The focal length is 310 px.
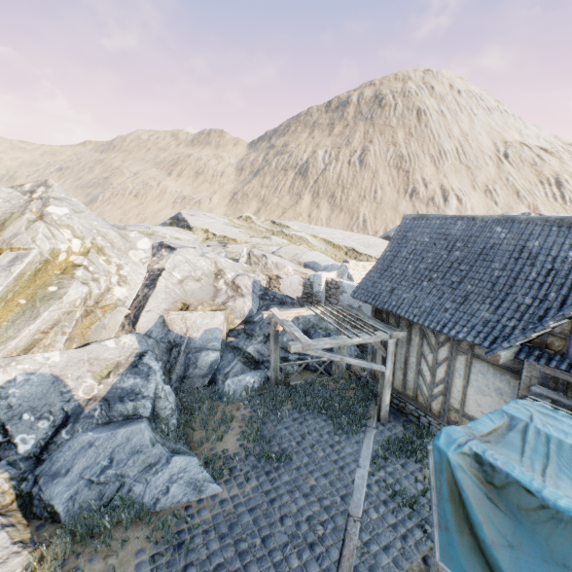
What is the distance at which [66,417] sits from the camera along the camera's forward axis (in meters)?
8.42

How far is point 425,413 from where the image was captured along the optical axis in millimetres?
9727

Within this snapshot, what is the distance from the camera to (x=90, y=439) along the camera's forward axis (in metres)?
7.85

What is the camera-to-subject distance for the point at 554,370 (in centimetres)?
633

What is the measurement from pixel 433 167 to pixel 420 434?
68.0 metres

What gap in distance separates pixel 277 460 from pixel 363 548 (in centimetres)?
279

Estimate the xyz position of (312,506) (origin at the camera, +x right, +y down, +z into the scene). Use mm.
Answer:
(599, 4925, 7081)

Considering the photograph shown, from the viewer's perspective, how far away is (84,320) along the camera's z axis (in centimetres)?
1159

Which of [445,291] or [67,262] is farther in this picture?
[67,262]

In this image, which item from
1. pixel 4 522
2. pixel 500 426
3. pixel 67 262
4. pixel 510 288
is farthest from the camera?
pixel 67 262

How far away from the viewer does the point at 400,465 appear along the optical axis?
8.26 meters

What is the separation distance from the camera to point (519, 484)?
3.99m

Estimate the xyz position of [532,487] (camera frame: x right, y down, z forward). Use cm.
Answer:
(305, 250, 390)

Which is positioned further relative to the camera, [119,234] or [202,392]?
[119,234]

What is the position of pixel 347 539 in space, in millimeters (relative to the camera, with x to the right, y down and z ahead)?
(1239, 5075, 6355)

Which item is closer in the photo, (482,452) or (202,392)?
(482,452)

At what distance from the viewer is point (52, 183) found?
13.2 meters

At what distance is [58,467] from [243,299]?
30.5 ft

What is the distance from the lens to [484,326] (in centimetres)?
777

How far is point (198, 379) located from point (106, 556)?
642 cm

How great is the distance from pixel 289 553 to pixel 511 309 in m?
7.28

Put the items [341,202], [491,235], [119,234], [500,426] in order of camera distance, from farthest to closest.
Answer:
[341,202] → [119,234] → [491,235] → [500,426]

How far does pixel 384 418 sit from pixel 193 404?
6315 millimetres
